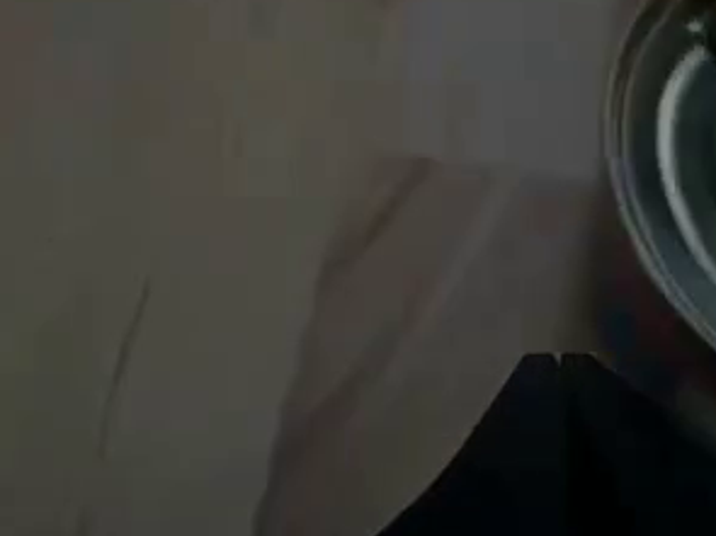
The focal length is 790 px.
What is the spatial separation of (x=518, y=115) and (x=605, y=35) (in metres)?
0.027

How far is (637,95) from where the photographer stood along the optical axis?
0.138 metres

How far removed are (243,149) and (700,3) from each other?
0.298 ft

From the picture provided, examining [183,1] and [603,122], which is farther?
[183,1]

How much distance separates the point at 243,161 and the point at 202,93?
1.8 centimetres

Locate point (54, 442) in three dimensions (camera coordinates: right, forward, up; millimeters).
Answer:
(-47, 135, -28)

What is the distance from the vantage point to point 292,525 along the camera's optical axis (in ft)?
0.409

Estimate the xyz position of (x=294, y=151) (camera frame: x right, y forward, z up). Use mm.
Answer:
(-11, 150, 22)

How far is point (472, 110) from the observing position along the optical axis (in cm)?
14.9

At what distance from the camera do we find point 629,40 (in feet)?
0.471

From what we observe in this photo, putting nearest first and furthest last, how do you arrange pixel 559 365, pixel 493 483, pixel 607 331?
pixel 493 483
pixel 559 365
pixel 607 331

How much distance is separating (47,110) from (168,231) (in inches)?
1.48

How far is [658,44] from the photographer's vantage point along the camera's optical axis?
0.463 feet

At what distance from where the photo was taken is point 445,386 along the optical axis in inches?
5.10

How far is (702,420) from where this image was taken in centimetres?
12.2

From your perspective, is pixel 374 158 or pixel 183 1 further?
pixel 183 1

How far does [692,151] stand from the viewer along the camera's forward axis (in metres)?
0.133

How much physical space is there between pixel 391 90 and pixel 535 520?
0.108 metres

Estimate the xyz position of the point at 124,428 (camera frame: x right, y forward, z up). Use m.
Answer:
(-0.037, 0.134, -0.026)

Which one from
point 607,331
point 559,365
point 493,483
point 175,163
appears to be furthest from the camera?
point 175,163

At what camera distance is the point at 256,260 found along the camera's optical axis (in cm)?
14.3

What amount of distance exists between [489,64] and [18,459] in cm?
10.8

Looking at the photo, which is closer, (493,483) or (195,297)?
(493,483)
